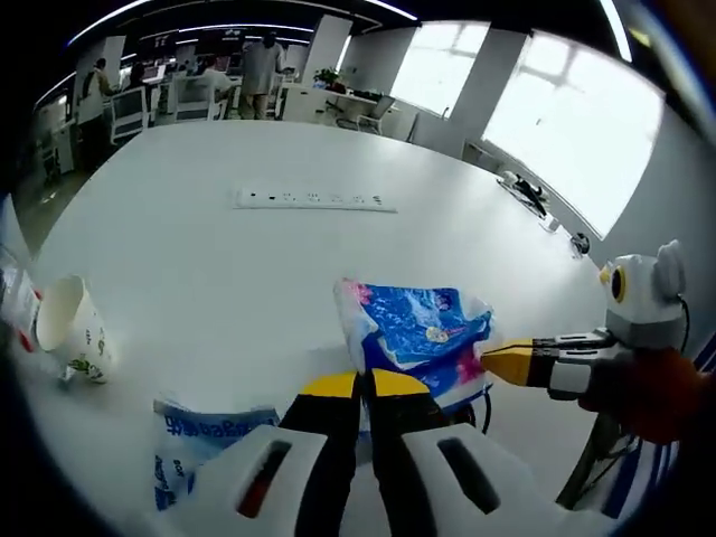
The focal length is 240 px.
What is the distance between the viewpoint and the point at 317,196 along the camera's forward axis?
1.265ft

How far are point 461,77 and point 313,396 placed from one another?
12.148 feet

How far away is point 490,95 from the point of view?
77.29 inches

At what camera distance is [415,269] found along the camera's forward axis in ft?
1.07

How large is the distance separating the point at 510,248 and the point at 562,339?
1.394 feet

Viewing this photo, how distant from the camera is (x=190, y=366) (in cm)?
14.6

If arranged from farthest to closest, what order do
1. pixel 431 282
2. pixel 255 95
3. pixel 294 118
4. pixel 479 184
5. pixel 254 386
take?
pixel 294 118 > pixel 255 95 > pixel 479 184 > pixel 431 282 > pixel 254 386

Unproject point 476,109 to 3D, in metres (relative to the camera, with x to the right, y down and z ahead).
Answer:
(1.365, -1.950, 2.203)

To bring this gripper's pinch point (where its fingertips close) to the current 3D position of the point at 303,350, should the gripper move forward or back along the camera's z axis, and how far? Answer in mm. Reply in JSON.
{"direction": "forward", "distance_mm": 73}

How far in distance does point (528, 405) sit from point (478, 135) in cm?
295.2

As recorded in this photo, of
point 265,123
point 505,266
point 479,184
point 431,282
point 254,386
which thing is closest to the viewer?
point 254,386

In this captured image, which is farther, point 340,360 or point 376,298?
point 340,360

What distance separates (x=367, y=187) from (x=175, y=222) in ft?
1.20

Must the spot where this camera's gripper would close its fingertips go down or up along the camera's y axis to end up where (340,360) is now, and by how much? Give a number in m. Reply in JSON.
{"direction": "down", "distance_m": 0.035}

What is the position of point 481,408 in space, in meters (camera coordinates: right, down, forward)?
(0.125, 0.153, 0.199)

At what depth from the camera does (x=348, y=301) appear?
0.431 ft

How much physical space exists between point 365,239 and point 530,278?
1.292 ft

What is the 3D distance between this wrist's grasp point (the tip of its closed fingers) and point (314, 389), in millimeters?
41

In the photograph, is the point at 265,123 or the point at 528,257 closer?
the point at 528,257

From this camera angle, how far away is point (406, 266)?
0.33 metres

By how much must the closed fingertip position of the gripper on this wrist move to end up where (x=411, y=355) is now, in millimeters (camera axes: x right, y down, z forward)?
(30, 2, 8)

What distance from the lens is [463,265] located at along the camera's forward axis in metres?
0.38

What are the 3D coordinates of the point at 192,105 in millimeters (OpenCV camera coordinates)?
(-1670, -1561, 1408)

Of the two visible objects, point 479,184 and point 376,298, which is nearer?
point 376,298

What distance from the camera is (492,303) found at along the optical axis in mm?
331

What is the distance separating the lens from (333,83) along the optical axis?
2.60 meters

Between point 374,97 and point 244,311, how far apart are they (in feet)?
11.64
